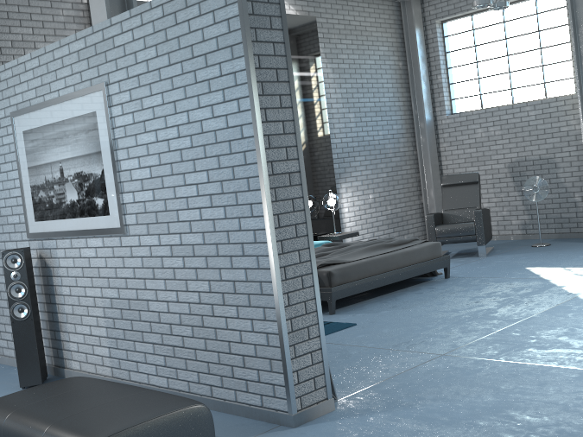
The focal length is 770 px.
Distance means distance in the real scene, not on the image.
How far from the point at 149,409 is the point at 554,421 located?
6.42 ft

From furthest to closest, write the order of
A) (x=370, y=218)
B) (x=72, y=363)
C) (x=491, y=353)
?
(x=370, y=218), (x=72, y=363), (x=491, y=353)

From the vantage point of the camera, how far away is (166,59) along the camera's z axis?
15.2 ft

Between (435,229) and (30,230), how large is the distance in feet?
18.1

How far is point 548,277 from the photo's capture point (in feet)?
25.3

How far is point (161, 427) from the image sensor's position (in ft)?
11.8

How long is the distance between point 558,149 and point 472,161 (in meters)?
1.47

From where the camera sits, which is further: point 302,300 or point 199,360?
point 199,360

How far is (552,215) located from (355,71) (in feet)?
11.7

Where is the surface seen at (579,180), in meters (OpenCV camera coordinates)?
(4.02, -0.53, 10.40)

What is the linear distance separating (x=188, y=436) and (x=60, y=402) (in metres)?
0.77

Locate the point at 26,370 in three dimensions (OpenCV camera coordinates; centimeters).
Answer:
(-198, 114, 593)

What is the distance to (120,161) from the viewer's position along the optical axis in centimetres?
515

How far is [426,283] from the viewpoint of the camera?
8.35 metres

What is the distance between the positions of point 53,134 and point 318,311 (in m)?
2.63

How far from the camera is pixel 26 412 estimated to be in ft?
13.0

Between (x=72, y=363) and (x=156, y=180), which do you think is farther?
(x=72, y=363)

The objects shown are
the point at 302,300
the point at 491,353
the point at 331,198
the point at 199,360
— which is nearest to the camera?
the point at 302,300

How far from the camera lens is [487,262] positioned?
30.7 ft

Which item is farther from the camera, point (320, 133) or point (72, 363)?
point (320, 133)

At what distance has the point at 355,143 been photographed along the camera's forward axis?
11.2m

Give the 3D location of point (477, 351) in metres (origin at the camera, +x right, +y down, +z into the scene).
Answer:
(1.28, 0.92, 5.22)

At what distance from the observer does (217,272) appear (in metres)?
4.52
